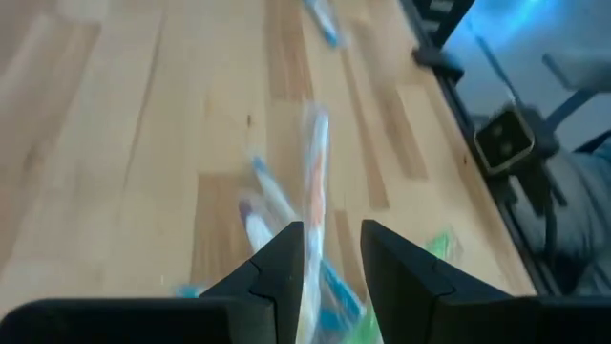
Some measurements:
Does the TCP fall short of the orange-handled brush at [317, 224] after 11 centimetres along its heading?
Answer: Nope.
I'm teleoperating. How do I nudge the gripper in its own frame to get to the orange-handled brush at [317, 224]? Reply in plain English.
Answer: Move the gripper 0.4 centimetres to the left, 4.2 centimetres down and 8.0 centimetres forward.
